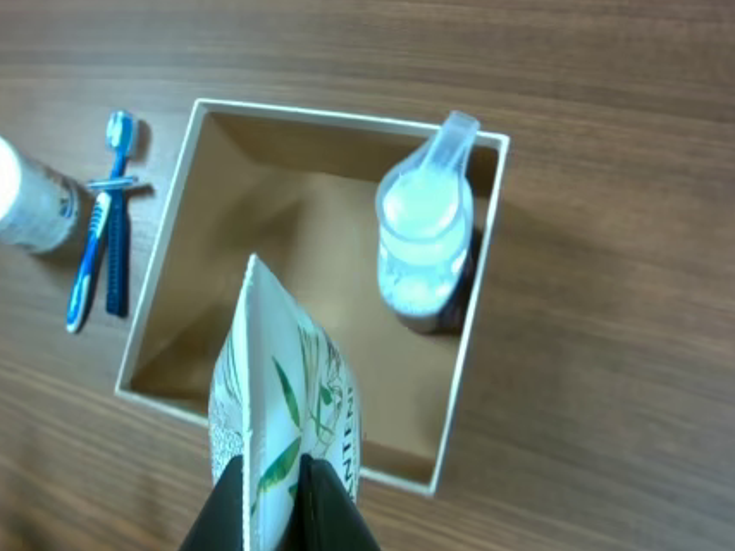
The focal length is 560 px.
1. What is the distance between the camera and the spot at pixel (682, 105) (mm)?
The spot at pixel (682, 105) sits about 392 mm away.
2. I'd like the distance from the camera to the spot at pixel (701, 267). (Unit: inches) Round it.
Close to 15 in.
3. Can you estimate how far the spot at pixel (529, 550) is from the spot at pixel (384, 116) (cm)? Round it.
Roughly 31 cm in a straight line.
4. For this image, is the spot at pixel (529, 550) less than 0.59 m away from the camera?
Yes.
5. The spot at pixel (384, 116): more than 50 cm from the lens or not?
No.
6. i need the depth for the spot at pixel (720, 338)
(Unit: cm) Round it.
Its depth is about 36 cm.
